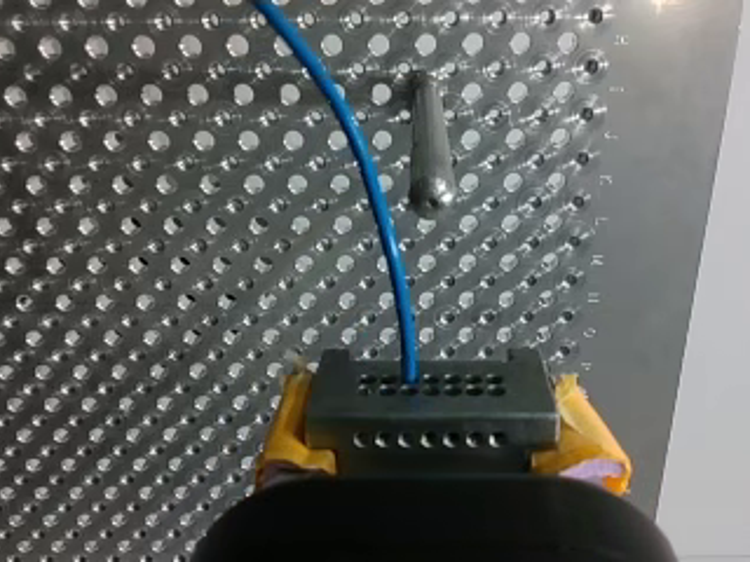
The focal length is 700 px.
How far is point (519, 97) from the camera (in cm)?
31.1
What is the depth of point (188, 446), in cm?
39.2
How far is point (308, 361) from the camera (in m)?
0.367
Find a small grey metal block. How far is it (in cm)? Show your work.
Location: (465, 422)
Edge pixels: (308, 412), (556, 412)
Size in pixels = 556 − 308 = 248 px
Real size ≈ 4.1 cm
Distance from the camera = focal length × real size ÷ size in pixels = 700 × 4.1 ÷ 248 = 11.6 cm
